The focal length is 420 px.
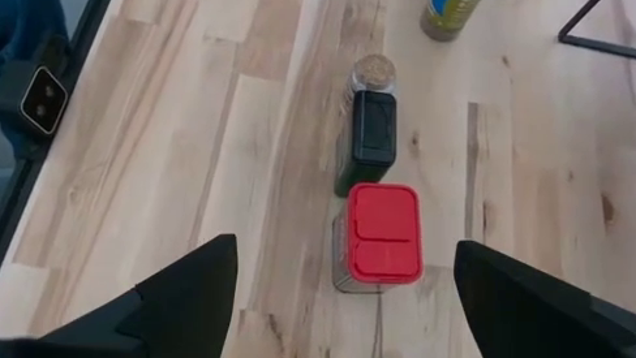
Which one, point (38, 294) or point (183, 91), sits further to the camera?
point (183, 91)

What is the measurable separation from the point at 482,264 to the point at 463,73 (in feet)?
1.228

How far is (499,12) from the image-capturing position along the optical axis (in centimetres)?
46.2

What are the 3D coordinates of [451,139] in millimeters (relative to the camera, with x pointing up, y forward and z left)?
(37, 399, -125)

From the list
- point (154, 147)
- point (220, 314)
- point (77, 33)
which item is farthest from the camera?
point (77, 33)

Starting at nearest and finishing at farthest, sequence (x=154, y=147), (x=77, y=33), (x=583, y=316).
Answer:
(x=583, y=316), (x=154, y=147), (x=77, y=33)

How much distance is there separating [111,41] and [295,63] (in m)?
0.175

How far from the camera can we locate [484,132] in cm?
40.7

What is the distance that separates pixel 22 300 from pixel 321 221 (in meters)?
0.236

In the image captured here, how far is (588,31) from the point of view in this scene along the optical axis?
1.534 feet

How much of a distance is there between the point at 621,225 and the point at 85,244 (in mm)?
466

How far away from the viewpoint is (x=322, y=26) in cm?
42.7

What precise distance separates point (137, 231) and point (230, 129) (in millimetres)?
116

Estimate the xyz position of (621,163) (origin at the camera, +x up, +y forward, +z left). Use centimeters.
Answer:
(1.5, 41.2, -29.4)

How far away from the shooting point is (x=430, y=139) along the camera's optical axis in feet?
1.302

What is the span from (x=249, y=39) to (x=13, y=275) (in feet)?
0.935

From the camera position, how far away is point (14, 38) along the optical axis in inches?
20.18

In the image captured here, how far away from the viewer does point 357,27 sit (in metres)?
0.432

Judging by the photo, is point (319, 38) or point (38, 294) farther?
point (319, 38)

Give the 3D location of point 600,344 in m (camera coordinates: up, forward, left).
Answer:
(-0.024, 0.061, -0.041)

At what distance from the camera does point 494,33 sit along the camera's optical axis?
0.451 metres

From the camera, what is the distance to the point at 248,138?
375 mm

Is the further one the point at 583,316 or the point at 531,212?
the point at 531,212
